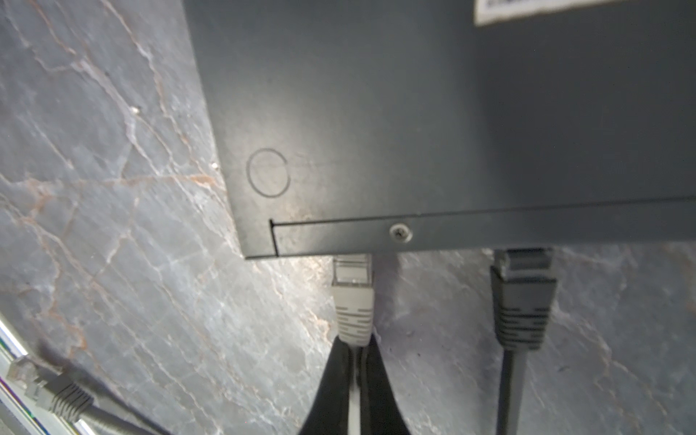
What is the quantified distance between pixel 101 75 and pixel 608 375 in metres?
0.202

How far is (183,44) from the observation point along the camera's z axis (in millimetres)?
79

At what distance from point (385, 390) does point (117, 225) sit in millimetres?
121

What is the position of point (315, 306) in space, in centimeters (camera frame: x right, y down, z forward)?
(-1.4, 3.6, 9.6)

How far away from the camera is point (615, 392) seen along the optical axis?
8.5cm

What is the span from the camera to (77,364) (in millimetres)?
134

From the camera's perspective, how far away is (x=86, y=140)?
95 mm

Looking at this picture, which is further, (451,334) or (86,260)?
(86,260)

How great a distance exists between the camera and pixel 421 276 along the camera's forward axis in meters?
0.085

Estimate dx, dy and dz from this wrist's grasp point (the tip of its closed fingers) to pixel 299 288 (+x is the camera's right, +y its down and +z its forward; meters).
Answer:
(-0.019, -0.021, 0.001)

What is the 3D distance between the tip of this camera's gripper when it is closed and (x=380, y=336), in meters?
0.013

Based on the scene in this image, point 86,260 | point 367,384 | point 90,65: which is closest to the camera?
point 367,384

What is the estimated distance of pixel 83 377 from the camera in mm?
136

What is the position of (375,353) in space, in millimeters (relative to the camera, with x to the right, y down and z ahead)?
(8, 43, 77)

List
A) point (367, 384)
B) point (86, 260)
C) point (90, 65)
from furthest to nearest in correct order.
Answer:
point (86, 260)
point (90, 65)
point (367, 384)

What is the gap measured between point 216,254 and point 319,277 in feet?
0.142

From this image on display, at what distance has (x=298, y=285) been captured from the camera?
0.313 feet

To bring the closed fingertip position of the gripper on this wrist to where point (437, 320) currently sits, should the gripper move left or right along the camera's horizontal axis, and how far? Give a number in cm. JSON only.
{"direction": "right", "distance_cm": 3.2}

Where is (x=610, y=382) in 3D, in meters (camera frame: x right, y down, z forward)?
(0.089, 0.056, 0.084)

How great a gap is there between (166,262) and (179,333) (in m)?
0.034

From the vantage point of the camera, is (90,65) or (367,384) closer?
(367,384)

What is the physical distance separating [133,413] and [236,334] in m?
0.096

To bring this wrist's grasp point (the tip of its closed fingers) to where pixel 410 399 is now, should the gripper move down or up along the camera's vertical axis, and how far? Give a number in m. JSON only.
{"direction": "down", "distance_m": 0.023}

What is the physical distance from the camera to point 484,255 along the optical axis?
8.0 centimetres

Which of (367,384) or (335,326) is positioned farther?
(335,326)

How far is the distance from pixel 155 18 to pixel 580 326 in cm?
16.7

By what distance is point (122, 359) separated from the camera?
126 millimetres
